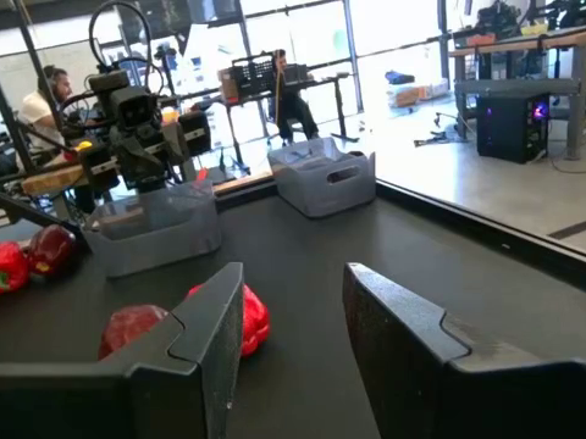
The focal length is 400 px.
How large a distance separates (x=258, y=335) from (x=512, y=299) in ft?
0.742

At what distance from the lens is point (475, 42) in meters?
3.085

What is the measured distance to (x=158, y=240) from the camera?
0.530m

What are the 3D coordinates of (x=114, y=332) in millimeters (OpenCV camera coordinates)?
(-143, 90, 308)

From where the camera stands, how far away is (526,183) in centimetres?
246.7

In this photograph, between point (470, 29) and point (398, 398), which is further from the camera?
point (470, 29)

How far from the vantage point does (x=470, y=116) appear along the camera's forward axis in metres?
3.405

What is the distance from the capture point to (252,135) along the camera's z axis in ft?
11.541

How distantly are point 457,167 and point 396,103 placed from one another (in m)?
1.344

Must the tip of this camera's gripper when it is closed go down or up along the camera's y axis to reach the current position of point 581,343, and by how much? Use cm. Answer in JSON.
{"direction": "down", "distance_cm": 7.2}

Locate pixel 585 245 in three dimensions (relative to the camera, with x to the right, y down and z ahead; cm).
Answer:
(125.3, 11.3, 177.7)

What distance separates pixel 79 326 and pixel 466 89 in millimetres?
3389

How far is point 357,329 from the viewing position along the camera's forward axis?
0.314 feet

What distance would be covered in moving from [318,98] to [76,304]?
3576 millimetres

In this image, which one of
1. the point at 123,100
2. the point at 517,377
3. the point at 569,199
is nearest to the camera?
the point at 517,377

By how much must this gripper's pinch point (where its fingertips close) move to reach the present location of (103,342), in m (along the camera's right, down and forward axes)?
(-0.159, 0.082, 0.205)

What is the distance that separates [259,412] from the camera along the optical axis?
28.8 centimetres

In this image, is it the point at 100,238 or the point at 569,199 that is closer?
the point at 100,238

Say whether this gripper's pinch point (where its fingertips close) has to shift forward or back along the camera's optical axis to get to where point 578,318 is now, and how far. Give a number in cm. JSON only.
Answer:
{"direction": "forward", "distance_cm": 21.6}

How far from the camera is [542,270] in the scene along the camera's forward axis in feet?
1.289

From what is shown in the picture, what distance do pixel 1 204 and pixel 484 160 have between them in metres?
3.042

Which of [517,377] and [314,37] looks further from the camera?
[314,37]

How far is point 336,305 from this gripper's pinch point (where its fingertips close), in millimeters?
296

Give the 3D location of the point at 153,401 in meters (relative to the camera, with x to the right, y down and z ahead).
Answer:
(-0.015, 0.019, 0.040)

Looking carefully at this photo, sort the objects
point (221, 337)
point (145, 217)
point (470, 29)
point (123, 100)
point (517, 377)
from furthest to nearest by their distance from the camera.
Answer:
point (470, 29), point (145, 217), point (123, 100), point (221, 337), point (517, 377)

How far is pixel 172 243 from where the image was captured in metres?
0.538

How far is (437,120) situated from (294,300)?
12.150 feet
